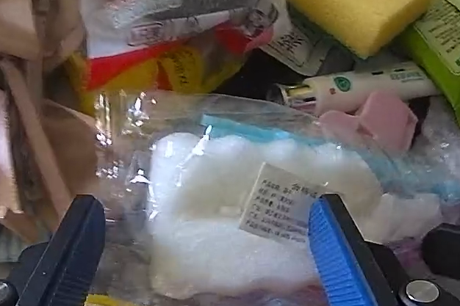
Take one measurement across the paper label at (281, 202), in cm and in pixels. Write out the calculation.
True size ≈ 1.8 cm
Edges: (270, 238), (292, 173)
Size in pixels = √((292 - 270)² + (238 - 173)²) = 69 px
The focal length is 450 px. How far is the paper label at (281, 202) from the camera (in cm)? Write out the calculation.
Depth = focal length · true size / size in pixels = 450 · 1.8 / 69 = 11.7 cm
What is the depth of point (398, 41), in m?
0.233
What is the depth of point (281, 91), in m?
0.191
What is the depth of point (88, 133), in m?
0.165
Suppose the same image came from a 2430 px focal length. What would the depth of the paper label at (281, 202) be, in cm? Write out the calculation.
Depth = focal length · true size / size in pixels = 2430 · 1.8 / 69 = 63.4 cm
